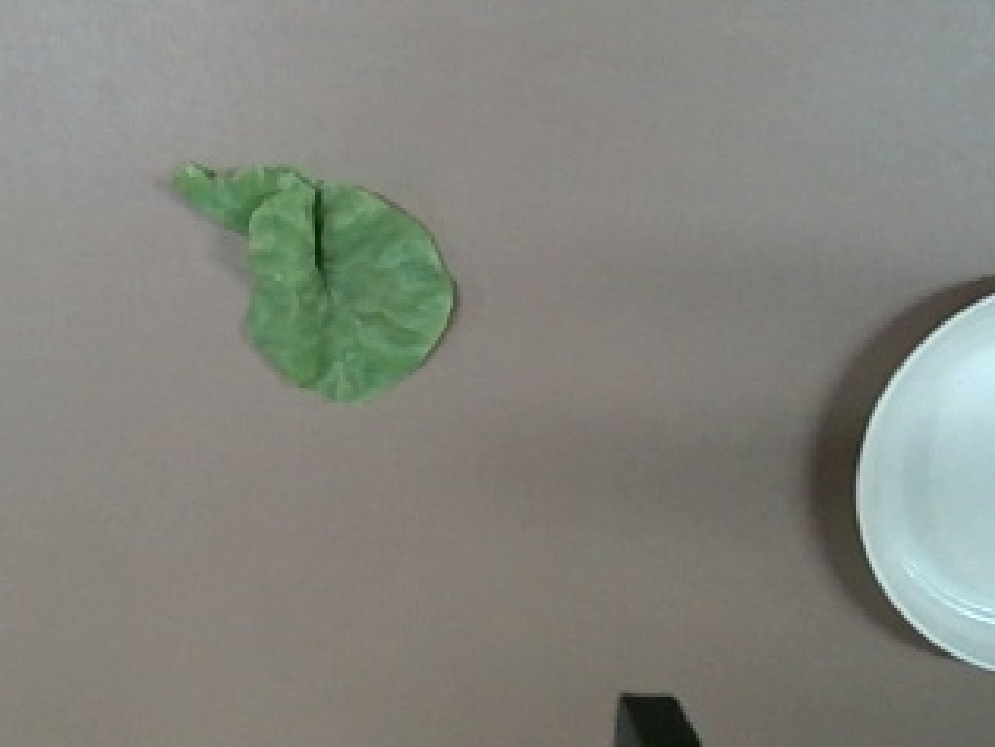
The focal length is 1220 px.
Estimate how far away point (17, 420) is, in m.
0.622
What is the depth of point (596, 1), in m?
0.579
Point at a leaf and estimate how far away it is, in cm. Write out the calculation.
Position in the image: (357, 294)
Endpoints: (282, 169), (390, 386)
Size in the image = sqrt((390 - 282)^2 + (386 - 169)^2) = 242 px
Real size: about 11.8 cm
Depth = focal length * real size / size in the image = 1220 * 11.8 / 242 = 59.5 cm
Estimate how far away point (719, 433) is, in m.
0.604
